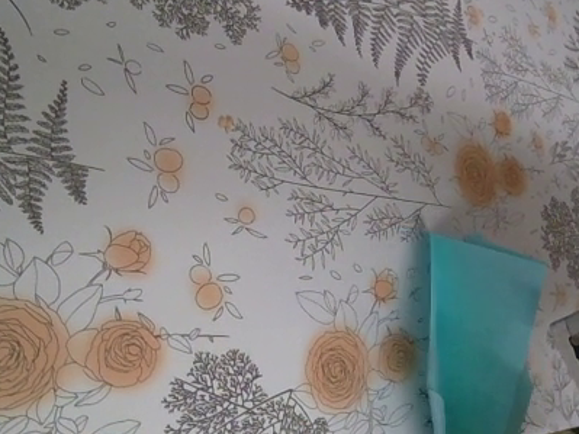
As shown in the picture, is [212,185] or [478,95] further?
[478,95]

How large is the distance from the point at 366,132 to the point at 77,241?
17.0 centimetres

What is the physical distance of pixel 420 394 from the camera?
12.01 inches

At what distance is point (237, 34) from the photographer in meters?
0.287

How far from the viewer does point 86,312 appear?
0.220 meters

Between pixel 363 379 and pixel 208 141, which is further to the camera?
pixel 363 379

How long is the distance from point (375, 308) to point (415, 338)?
0.112 feet

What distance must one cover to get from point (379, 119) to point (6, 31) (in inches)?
7.51

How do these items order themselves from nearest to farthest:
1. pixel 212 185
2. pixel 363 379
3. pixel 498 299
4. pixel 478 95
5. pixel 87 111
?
pixel 87 111 → pixel 212 185 → pixel 363 379 → pixel 498 299 → pixel 478 95

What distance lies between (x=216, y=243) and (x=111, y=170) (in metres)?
0.054

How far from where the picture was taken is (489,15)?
42.1 cm

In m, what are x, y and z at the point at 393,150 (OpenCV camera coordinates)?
(0.062, -0.039, 0.333)

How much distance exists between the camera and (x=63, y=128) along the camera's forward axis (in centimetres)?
23.1

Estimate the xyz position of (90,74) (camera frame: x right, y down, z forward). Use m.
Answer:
(-0.081, -0.058, 0.242)

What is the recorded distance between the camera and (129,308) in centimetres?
22.9

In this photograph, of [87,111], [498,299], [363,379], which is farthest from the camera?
[498,299]

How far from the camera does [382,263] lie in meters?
0.310

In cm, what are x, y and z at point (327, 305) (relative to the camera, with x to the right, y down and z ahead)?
(1.9, 4.5, 28.3)

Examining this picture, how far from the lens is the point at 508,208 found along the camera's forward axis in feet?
1.271

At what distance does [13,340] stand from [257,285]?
4.02 inches

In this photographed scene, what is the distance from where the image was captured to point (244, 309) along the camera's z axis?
25.7cm

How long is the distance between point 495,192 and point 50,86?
28.1cm

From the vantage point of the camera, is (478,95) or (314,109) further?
(478,95)
